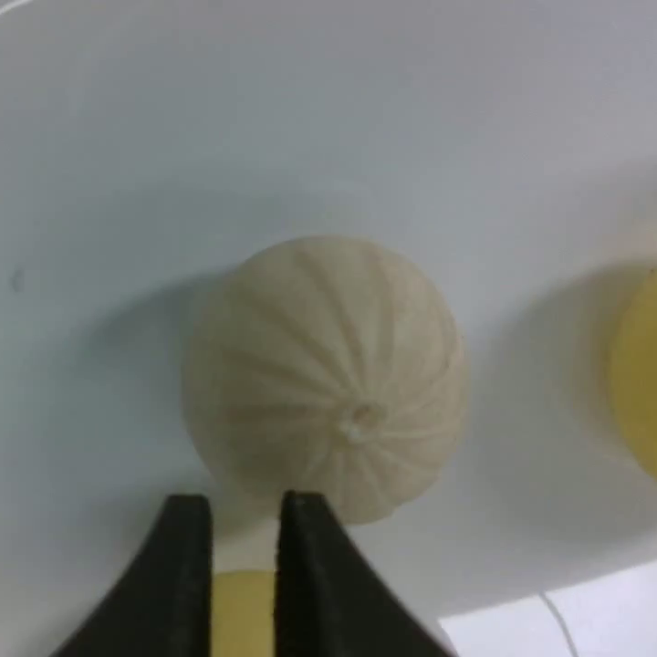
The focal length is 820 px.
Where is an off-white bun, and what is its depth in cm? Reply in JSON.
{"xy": [326, 373], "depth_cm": 12.9}
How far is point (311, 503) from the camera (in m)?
0.110
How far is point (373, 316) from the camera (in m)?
0.131
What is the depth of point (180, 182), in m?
0.161
